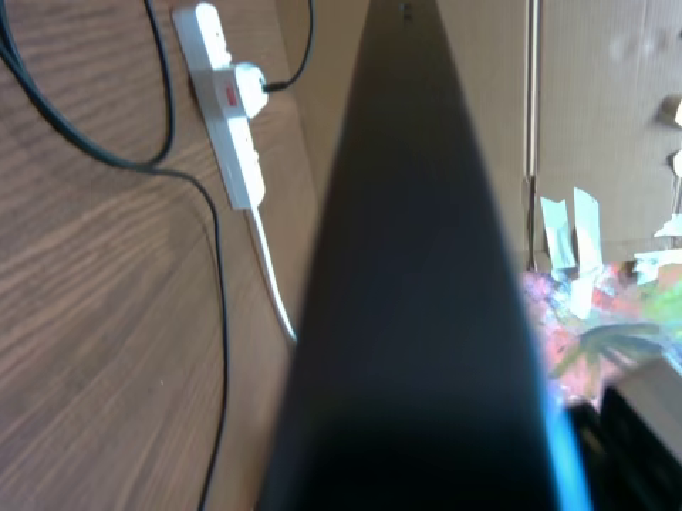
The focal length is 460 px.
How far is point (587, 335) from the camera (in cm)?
112.1
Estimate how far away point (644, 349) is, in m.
1.148
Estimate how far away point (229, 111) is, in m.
0.449
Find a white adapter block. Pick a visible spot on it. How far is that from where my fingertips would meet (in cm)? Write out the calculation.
Where the fingertips would meet: at (405, 419), depth ≈ 9.5 cm
White adapter block: at (230, 92), depth ≈ 44.0 cm
Forward = object depth - fingertip depth = 44.0 - 9.5 = 34.5 cm
Right of the fingertips ≈ -17.1 cm
Down from the fingertips ≈ -19.1 cm
Straight-line distance = sqrt(forward^2 + right^2 + down^2) = sqrt(34.5^2 + (-17.1)^2 + (-19.1)^2) = 43.0 cm
